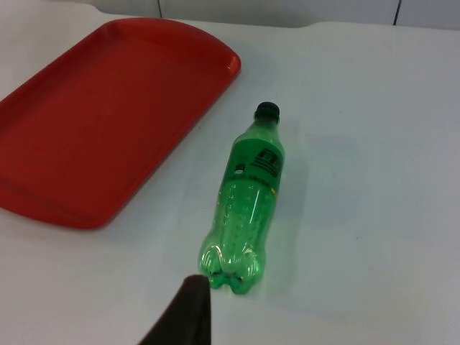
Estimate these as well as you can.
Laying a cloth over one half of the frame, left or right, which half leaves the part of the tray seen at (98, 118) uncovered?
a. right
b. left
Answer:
a
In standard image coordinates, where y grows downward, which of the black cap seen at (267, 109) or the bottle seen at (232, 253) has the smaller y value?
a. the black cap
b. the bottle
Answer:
a
